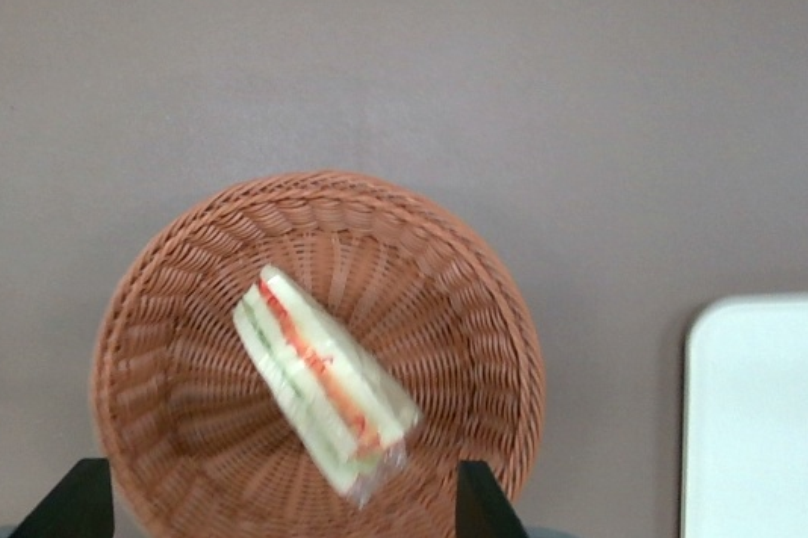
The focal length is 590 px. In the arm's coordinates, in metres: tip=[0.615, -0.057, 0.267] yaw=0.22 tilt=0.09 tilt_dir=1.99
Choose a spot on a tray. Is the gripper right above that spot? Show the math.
Tray: at (754, 455)
Spot straight below the gripper: (315, 346)
Error right in the picture ≈ 0.322 m
Error up in the picture ≈ -0.102 m
Picture right, in the arm's axes = (cos(yaw), sin(yaw)) = (cos(0.22), sin(0.22)) = (0.976, 0.218)
Picture up, in the arm's axes = (-sin(yaw), cos(yaw)) = (-0.218, 0.976)
Move = error right · picture right + error up · picture up = 0.322 · (0.976, 0.218) + (-0.102) · (-0.218, 0.976) = (0.337, -0.029) m
Goal = tip + move = (0.615, -0.057) + (0.337, -0.029) = (0.952, -0.086) m
Distance to move = √(0.337² + (-0.029)²) = 0.338 m
Lined up (within 0.02 m)? 0.338 ≥ 0.02, so no
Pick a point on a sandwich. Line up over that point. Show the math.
Sandwich: at (321, 398)
Spot straight below the gripper: (315, 346)
Error right in the picture ≈ 0.004 m
Error up in the picture ≈ -0.025 m
Picture right, in the arm's axes = (cos(yaw), sin(yaw)) = (cos(0.22), sin(0.22)) = (0.976, 0.218)
Picture up, in the arm's axes = (-sin(yaw), cos(yaw)) = (-0.218, 0.976)
Move = error right · picture right + error up · picture up = 0.004 · (0.976, 0.218) + (-0.025) · (-0.218, 0.976) = (0.009, -0.024) m
Goal = tip + move = (0.615, -0.057) + (0.009, -0.024) = (0.624, -0.081) m
Distance to move = √(0.009² + (-0.024)²) = 0.026 m
Lined up to begin with (within 0.02 m)? 0.026 ≥ 0.02, so no
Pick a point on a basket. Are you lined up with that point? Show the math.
Basket: at (177, 364)
Spot straight below the gripper: (315, 346)
Error right in the picture ≈ -0.102 m
Error up in the picture ≈ -0.027 m
Picture right, in the arm's axes = (cos(yaw), sin(yaw)) = (cos(0.22), sin(0.22)) = (0.976, 0.218)
Picture up, in the arm's axes = (-sin(yaw), cos(yaw)) = (-0.218, 0.976)
Move = error right · picture right + error up · picture up = -0.102 · (0.976, 0.218) + (-0.027) · (-0.218, 0.976) = (-0.094, -0.049) m
Goal = tip + move = (0.615, -0.057) + (-0.094, -0.049) = (0.521, -0.106) m
Distance to move = √((-0.094)² + (-0.049)²) = 0.106 m
Lined up (within 0.02 m)? 0.106 ≥ 0.02, so no
